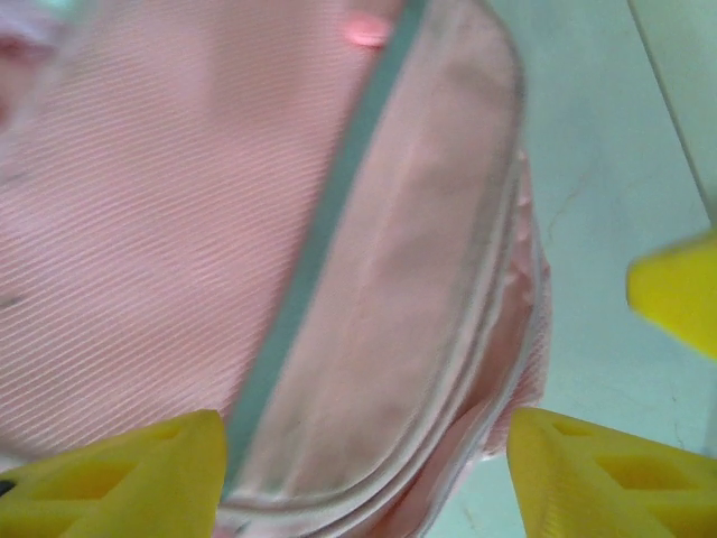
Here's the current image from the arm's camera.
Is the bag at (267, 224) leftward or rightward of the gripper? left
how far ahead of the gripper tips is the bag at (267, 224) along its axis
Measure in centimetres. 6.6
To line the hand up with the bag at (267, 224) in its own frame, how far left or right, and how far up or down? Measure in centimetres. 3.2 left, 2.3 up
